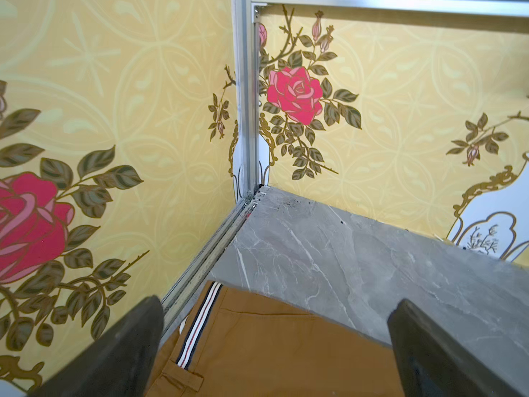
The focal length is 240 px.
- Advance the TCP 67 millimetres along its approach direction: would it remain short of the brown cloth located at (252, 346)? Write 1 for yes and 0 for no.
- 1
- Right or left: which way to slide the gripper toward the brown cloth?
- left
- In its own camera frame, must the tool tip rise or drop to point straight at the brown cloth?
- down
